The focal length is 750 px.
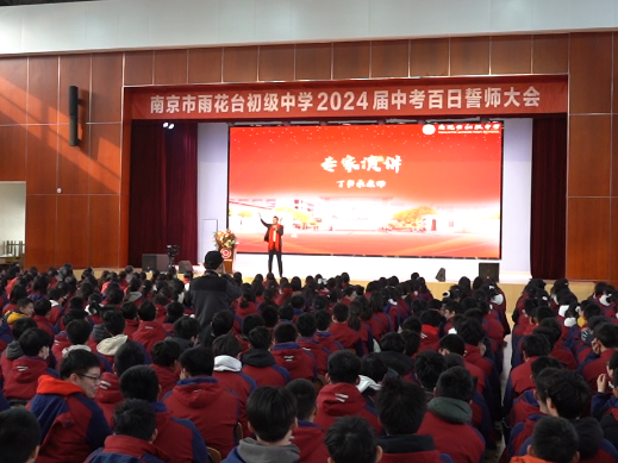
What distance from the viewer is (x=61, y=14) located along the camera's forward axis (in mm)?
16169

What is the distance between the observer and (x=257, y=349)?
4205 mm

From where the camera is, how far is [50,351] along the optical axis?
184 inches

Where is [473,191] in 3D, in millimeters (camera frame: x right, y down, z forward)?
(3364, -831, 15525)

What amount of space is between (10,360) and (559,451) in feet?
9.47

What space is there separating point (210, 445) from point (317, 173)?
13091 mm

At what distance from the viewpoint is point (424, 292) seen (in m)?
8.80

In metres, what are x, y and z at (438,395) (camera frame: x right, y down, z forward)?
(0.53, 0.67, 3.10)

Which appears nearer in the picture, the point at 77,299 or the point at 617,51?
the point at 77,299

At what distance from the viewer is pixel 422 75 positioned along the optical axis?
1464 centimetres

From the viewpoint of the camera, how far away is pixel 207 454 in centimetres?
304

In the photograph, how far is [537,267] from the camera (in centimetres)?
1572

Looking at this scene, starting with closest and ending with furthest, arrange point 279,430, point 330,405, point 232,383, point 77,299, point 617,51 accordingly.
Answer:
point 279,430, point 330,405, point 232,383, point 77,299, point 617,51

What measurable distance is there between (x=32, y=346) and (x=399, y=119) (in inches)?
485

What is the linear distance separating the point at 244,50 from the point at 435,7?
3900 millimetres

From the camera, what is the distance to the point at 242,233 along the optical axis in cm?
1707

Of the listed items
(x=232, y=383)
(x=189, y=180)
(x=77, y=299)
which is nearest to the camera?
(x=232, y=383)

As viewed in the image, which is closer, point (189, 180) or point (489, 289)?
point (489, 289)

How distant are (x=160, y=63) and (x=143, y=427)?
14.3 metres

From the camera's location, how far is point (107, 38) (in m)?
16.0

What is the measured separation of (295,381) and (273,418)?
0.58 meters

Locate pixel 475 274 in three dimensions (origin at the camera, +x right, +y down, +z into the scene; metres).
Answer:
(3.40, 0.87, 15.46)

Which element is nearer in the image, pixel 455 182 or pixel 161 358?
pixel 161 358
